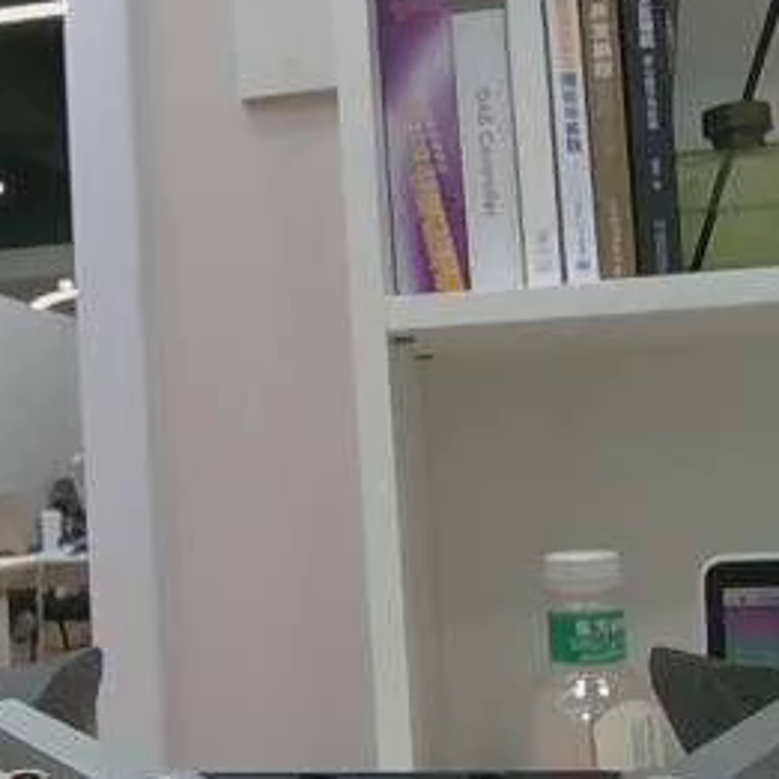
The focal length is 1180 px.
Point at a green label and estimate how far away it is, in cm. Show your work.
Position in the image: (589, 637)
Edges: (550, 637), (625, 637)
Apparent size = 625 − 550 = 75 px
Real size ≈ 3.9 cm
Depth = focal length × real size / apparent size = 1180 × 3.9 / 75 = 61.4 cm
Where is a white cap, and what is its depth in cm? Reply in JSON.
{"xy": [589, 571], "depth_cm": 61.9}
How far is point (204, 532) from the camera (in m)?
0.89
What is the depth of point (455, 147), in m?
0.68
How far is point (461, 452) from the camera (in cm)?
84.6
